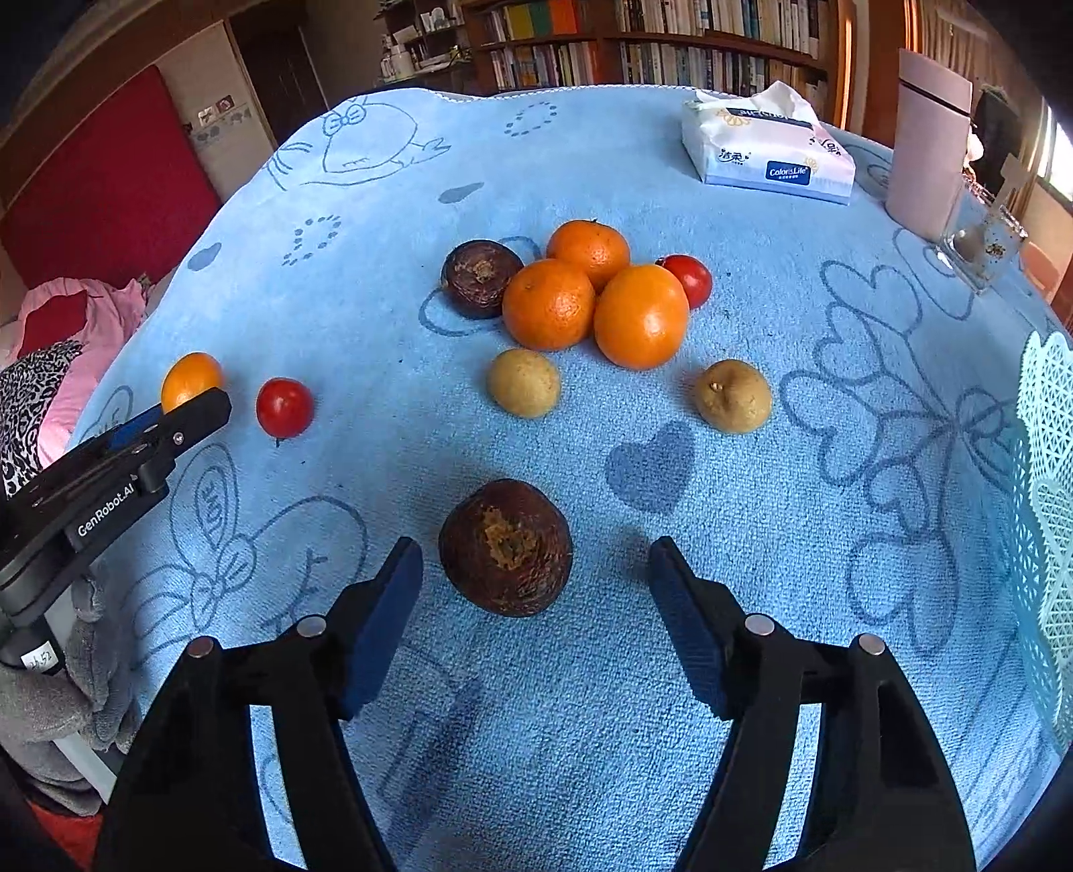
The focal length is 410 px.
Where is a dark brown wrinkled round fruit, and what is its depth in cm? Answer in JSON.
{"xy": [504, 540], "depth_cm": 11.4}
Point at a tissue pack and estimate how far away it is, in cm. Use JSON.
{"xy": [769, 140], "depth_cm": 19.3}
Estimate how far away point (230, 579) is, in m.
0.14
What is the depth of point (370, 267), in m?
0.23
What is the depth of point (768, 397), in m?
0.12
